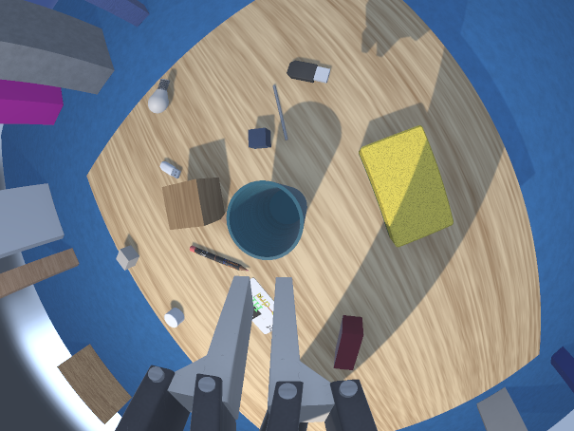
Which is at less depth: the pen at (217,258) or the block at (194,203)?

It looks like the block is nearer.

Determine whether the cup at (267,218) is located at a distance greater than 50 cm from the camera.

No.

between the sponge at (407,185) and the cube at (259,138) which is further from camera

The cube is more distant.

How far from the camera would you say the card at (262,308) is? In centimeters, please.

33.1 cm or so.

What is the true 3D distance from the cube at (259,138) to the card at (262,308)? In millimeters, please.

roughly 235 mm

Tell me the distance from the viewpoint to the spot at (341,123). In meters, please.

The depth is 0.265 m.

